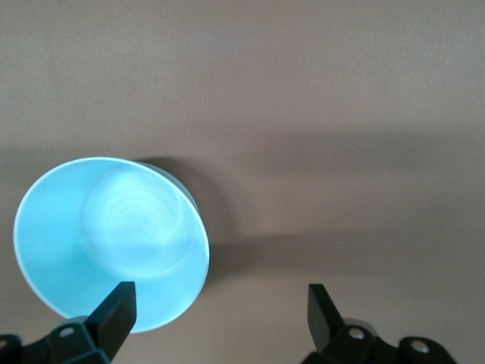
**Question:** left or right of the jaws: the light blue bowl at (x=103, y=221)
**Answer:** From the hand's current position, the light blue bowl at (x=103, y=221) is to the left.

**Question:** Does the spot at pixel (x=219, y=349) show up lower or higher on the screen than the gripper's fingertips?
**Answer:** The spot at pixel (x=219, y=349) is lower in the picture.

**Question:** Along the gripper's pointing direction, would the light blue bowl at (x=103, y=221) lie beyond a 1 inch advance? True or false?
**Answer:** True

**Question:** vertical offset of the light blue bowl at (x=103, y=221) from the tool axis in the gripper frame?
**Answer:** The TCP, moving up or down in the gripper's own frame to center on the light blue bowl at (x=103, y=221), needs to go 2.4 cm up.

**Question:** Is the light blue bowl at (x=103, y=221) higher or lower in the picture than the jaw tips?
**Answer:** In the picture, the light blue bowl at (x=103, y=221) appears higher than the jaw tips.

